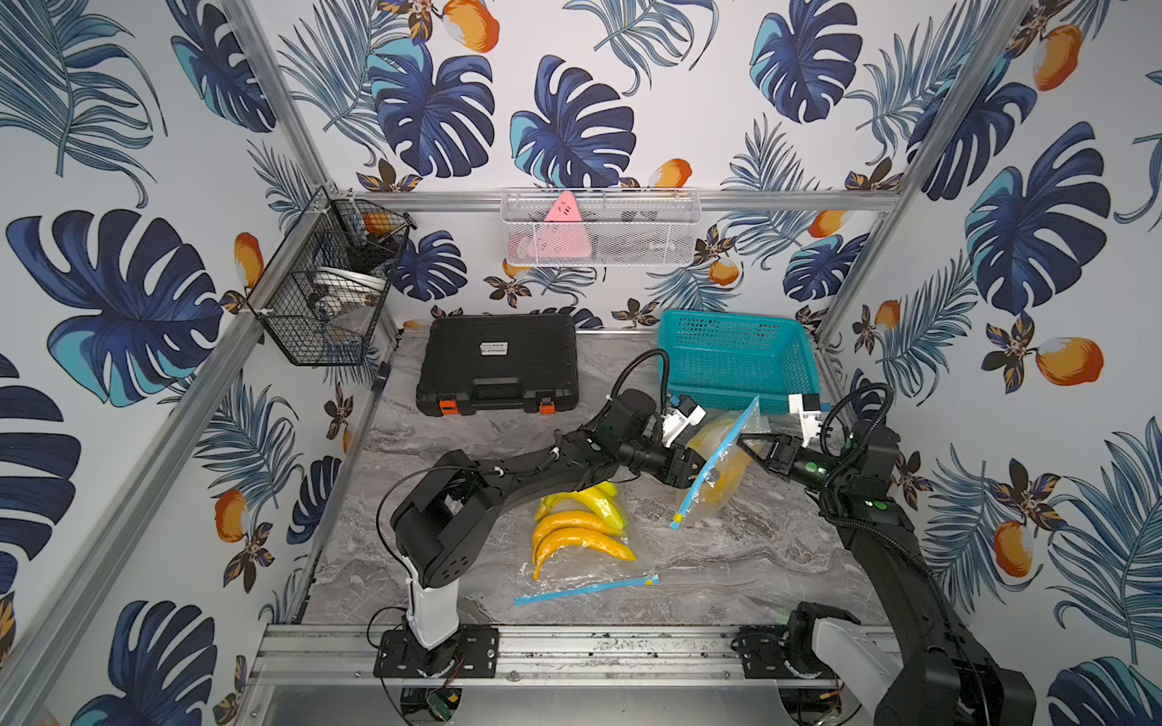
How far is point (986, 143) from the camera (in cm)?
75.7
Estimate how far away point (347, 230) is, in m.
0.99
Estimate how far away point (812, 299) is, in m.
1.20
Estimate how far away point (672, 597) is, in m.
0.82
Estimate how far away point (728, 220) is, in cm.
101.3
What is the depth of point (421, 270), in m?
1.13
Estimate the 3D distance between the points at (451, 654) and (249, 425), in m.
0.49
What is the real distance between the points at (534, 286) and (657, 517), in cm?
64.5
